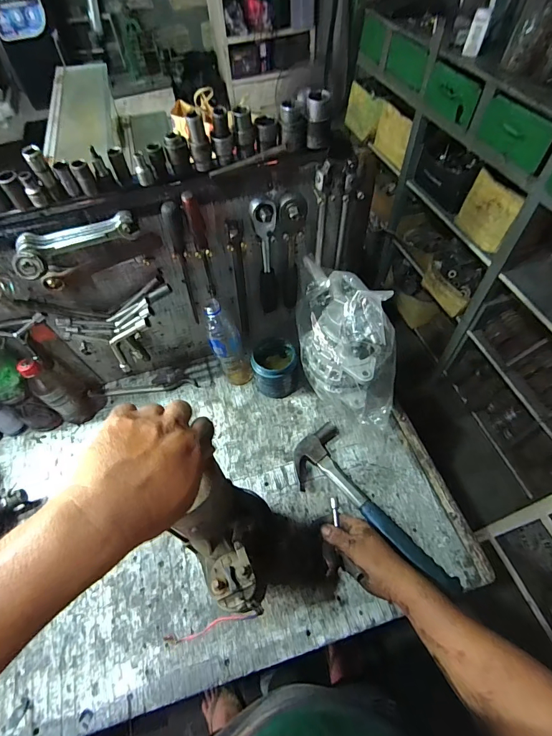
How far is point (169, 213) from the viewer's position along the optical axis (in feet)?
1.719

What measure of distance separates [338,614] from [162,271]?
61.8 centimetres

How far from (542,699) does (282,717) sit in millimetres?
257

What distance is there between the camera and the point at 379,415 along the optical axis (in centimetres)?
71.1

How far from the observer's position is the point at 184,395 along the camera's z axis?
800mm

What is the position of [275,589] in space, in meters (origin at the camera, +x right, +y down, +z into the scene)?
(-0.001, 0.354, 0.586)

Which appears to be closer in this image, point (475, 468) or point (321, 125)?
point (321, 125)

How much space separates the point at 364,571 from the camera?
50.5 cm

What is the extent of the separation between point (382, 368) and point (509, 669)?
0.401m

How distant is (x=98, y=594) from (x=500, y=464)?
148.1 cm

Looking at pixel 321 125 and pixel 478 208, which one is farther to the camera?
pixel 478 208

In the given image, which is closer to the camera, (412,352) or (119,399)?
(119,399)

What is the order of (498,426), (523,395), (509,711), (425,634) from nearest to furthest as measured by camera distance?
(509,711)
(425,634)
(523,395)
(498,426)

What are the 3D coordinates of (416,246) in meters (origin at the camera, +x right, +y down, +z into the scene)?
(0.656, -0.566, 1.717)

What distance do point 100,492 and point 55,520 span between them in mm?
30

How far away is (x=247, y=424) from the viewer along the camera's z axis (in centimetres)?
75.1

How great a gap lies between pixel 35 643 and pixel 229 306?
0.632 metres

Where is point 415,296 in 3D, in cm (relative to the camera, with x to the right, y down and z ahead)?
(64.8, -33.0, 170.4)

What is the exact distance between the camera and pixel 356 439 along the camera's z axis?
719 millimetres

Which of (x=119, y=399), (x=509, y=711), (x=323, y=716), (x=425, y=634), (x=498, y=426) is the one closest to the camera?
(x=323, y=716)

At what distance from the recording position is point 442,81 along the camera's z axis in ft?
3.871

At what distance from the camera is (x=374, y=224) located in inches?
74.97

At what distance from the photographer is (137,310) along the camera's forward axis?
59.7 cm
